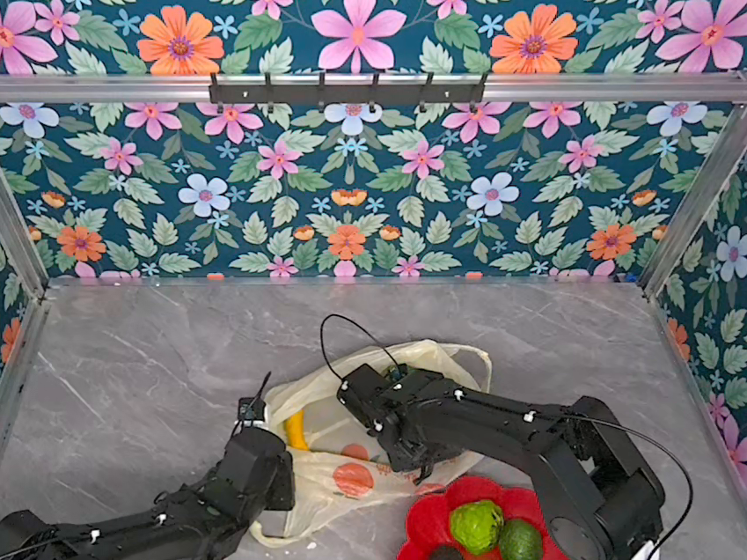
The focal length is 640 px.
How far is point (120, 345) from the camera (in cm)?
114.5
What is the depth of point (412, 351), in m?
0.976
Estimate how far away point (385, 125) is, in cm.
102.3
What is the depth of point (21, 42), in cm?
91.0
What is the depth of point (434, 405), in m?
0.699
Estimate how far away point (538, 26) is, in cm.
89.6
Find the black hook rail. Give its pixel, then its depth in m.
(319, 95), 0.926 m
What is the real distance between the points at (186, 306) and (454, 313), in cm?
49.8
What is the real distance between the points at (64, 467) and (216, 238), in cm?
48.3
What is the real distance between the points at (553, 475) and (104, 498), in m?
0.669
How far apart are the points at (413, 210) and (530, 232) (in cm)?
22.8
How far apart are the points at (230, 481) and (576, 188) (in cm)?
80.4
